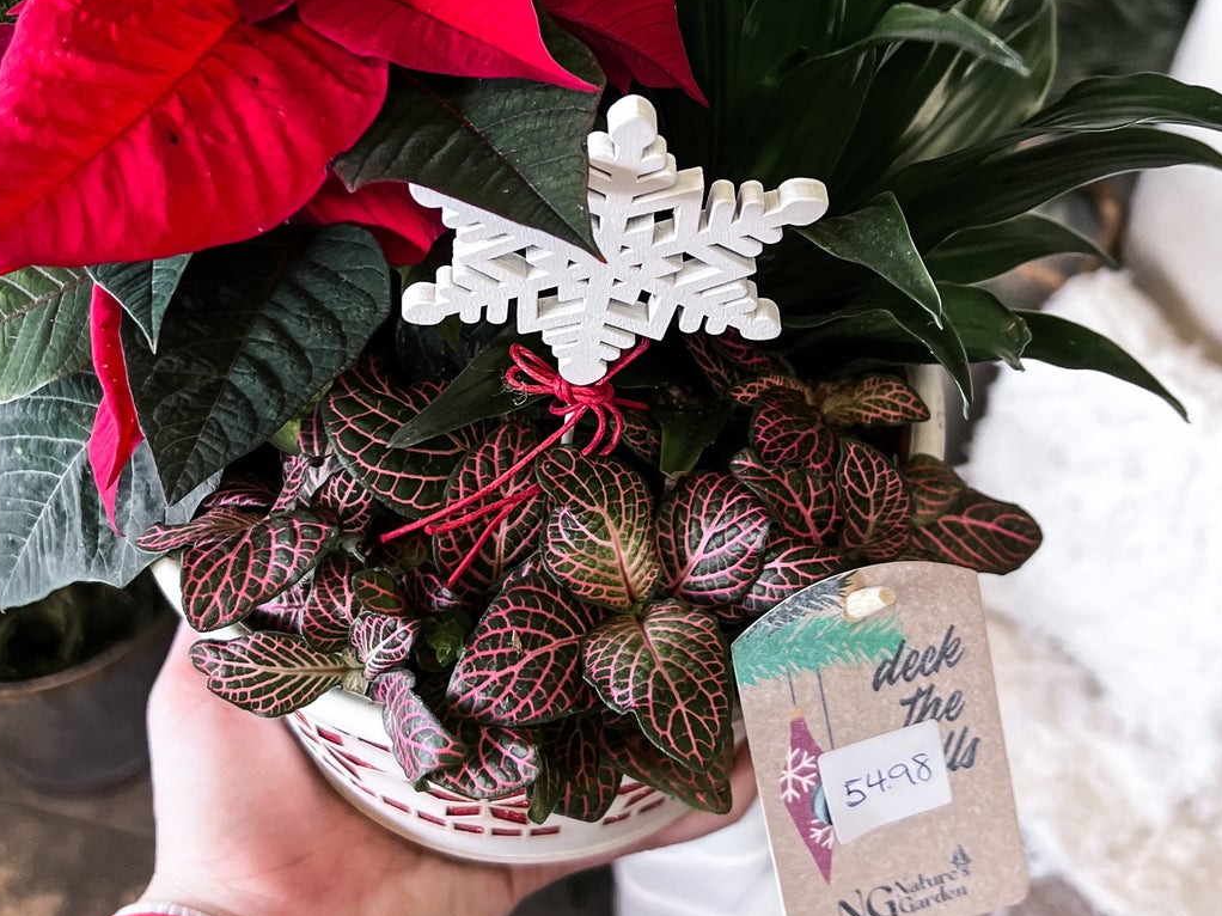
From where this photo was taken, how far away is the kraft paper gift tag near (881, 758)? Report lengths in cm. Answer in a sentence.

From the viewpoint of this photo, the kraft paper gift tag near (881, 758) is 42.9cm away.

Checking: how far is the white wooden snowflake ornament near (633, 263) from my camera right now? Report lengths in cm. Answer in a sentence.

From the lens, the white wooden snowflake ornament near (633, 263) is about 37.2cm away.

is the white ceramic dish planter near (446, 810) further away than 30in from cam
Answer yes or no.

no

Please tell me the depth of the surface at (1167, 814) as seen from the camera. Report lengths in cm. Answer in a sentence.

Along the camera's viewing axis, the surface at (1167, 814) is 73.5cm out.

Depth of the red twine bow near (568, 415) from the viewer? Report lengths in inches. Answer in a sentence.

The red twine bow near (568, 415) is at a depth of 16.9in.

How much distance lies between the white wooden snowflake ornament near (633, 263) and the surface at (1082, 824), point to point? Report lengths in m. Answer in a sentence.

The real-world distance between the white wooden snowflake ornament near (633, 263) and the surface at (1082, 824) is approximately 0.452m.

